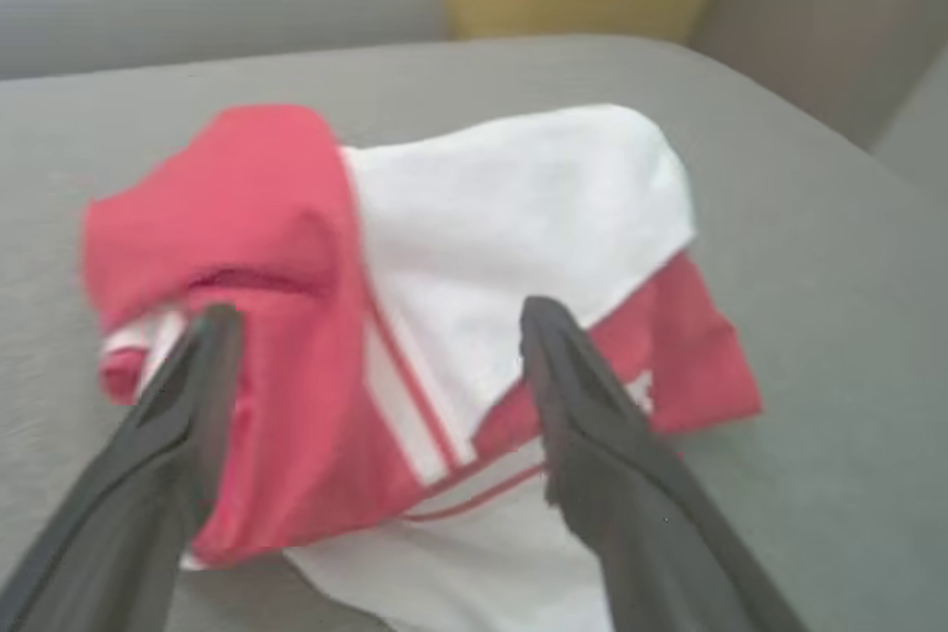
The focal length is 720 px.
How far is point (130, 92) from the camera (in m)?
0.390
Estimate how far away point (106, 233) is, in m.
0.194
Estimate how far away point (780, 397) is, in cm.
31.4
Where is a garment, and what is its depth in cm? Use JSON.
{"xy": [380, 252], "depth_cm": 18.2}
